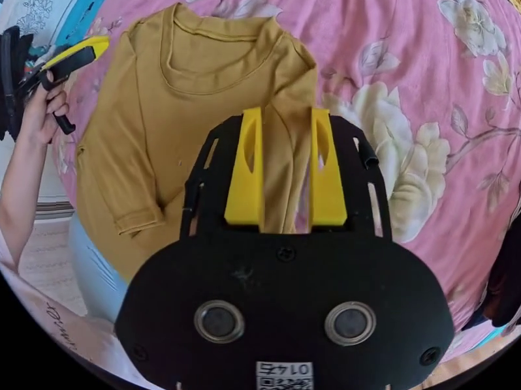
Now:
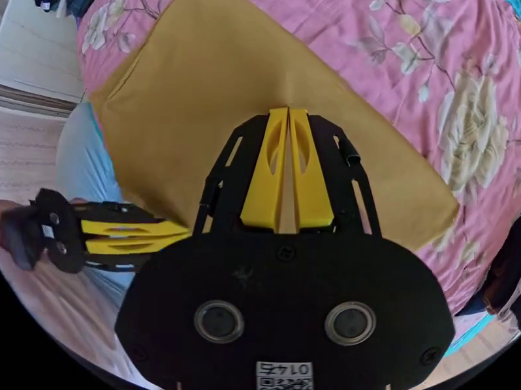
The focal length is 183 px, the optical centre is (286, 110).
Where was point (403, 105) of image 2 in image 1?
hidden
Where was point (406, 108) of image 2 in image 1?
hidden
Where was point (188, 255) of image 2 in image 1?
on the gripper
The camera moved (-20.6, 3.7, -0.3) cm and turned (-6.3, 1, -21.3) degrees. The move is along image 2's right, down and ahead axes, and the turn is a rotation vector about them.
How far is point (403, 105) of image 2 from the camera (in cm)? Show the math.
In image 1: hidden, so can't triangulate
Depth ≈ 18.1 cm
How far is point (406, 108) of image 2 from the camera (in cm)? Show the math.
In image 1: hidden, so can't triangulate
Depth ≈ 18.1 cm
